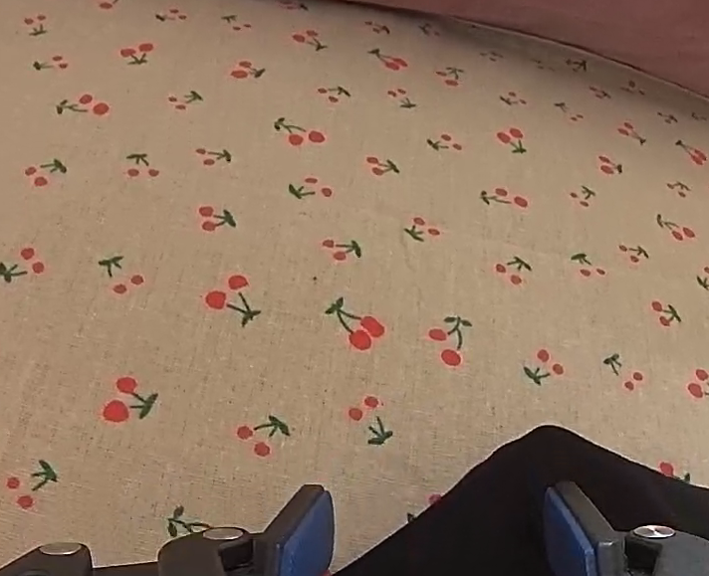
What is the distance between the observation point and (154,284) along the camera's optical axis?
0.658 feet

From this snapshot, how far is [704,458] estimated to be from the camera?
8.10 inches

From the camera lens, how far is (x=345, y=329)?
206 millimetres

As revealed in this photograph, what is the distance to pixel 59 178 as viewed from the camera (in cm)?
21.7

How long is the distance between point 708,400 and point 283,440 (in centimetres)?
13.9

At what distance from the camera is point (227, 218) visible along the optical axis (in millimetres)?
223

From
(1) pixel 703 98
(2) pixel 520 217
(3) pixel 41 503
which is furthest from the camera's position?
(1) pixel 703 98

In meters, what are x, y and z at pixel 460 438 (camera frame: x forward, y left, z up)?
(0.192, -0.028, -0.040)

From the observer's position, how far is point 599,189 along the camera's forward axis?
0.284m

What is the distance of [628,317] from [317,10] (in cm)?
19.5

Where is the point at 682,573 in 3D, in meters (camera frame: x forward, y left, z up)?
(0.085, -0.042, -0.037)

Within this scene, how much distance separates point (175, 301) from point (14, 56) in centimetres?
13.4

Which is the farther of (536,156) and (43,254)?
(536,156)

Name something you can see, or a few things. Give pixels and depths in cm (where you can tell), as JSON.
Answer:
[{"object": "pants", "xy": [530, 480]}, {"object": "sheet", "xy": [241, 181], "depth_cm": 23.5}]

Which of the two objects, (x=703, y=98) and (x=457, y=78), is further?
(x=703, y=98)

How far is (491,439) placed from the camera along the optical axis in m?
0.195

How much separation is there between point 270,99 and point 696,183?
0.629 feet

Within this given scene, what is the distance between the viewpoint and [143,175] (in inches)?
8.91
